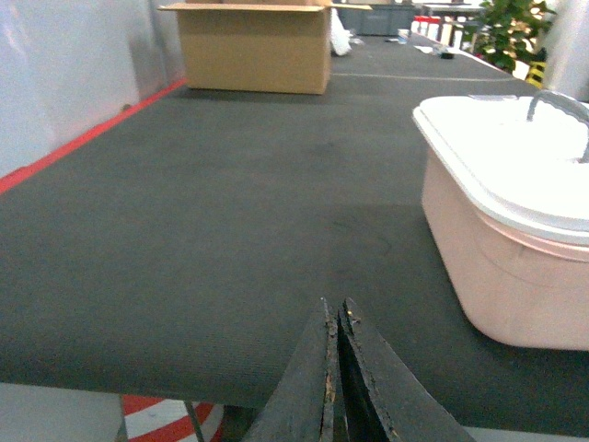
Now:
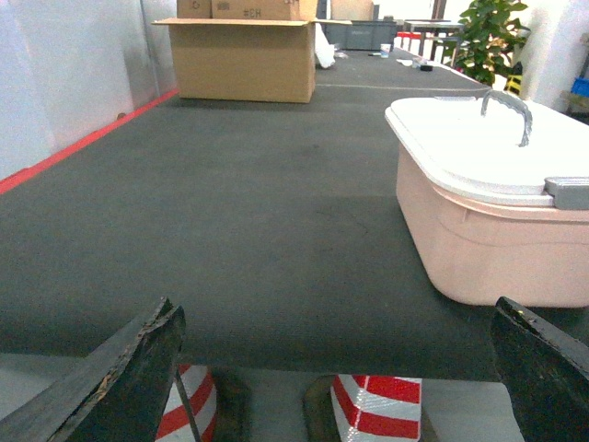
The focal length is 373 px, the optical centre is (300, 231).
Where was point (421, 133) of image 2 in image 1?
[459, 143]
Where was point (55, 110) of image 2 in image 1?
[55, 104]
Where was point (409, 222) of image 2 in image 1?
[439, 240]
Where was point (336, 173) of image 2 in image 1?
[354, 176]
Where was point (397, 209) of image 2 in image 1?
[422, 221]
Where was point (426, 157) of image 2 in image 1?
[469, 176]
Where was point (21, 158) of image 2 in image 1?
[18, 156]
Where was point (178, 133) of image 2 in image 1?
[185, 127]
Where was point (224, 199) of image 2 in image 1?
[232, 206]
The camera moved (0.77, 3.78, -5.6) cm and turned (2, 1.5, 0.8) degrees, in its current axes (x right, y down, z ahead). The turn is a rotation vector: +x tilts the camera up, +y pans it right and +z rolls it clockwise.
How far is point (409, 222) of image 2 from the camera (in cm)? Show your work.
Same point in image 1: (439, 240)
Lens distortion: small
Without the rotation = (439, 240) rotated by (-2, -1.5, -0.8) degrees = (428, 251)
Shift in y = 251 - 222 = 29 px
Pixels from centre = 251 - 231 = 20 px
Depth = (focal length * move down - pixels from centre * move ahead) / shift = (373 * 3.78 - 20 * (-5.6)) / 29 = (1409.94 - (-112)) / 29 = 1521.94 / 29 = 52.5 cm
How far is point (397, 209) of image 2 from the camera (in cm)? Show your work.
Same point in image 1: (422, 221)
Lens distortion: small
Without the rotation = (422, 221) rotated by (-2, -1.5, -0.8) degrees = (411, 232)
Shift in y = 232 - 209 = 23 px
Pixels from centre = 232 - 231 = 1 px
Depth = (focal length * move down - pixels from centre * move ahead) / shift = (373 * 3.78 - 1 * (-5.6)) / 23 = (1409.94 - (-5.6)) / 23 = 1415.54 / 23 = 61.5 cm
